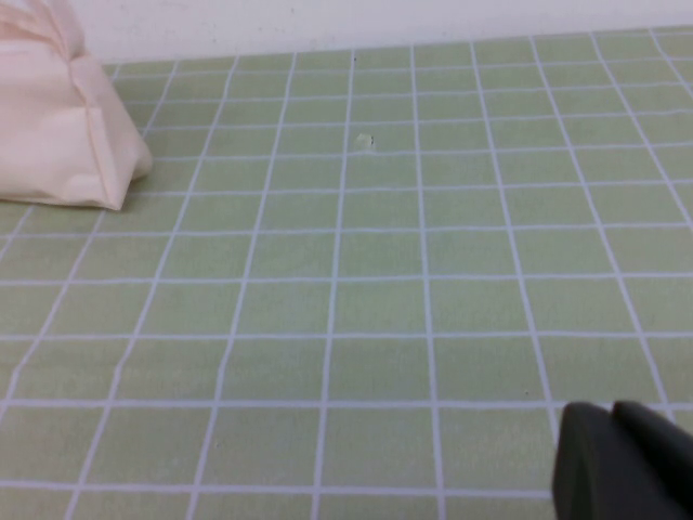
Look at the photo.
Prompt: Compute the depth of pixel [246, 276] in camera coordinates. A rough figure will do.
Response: 14 inches.

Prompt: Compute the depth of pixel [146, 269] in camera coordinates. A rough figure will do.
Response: 14 inches.

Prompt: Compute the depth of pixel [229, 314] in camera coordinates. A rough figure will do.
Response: 13 inches.

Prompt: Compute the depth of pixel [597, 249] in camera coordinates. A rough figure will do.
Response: 14 inches.

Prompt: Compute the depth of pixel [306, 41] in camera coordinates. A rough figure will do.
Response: 22 inches.

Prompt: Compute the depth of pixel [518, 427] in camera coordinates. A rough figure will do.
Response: 11 inches.

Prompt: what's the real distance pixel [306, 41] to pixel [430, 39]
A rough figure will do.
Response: 4 inches.

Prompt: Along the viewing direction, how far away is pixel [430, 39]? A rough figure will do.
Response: 22 inches.

